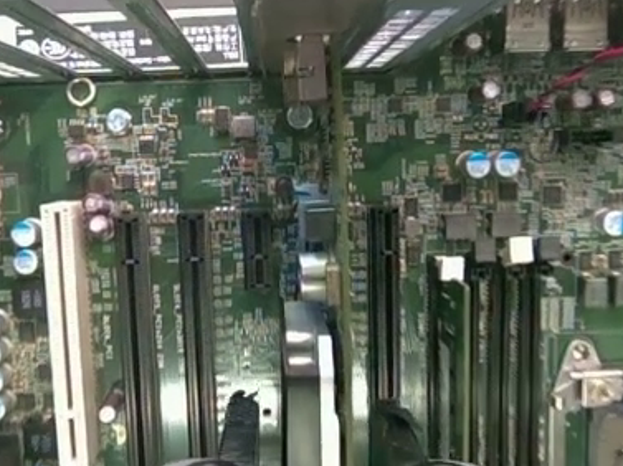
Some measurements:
Given the graphics card at pixel <309, 359> and the main board at pixel <169, 162>, return the one closer to the camera. Reply in plain English. -> The nearer one is the graphics card.
Quick check: how far is the graphics card at pixel <309, 359> from the surface at <379, 27> (metres)? Reply in plain English. -> About 0.074 m, straight-line.
How far away from the viewer does the surface at <180, 390> sit (metres)? Reply in plain English. -> 0.217 m, roughly.
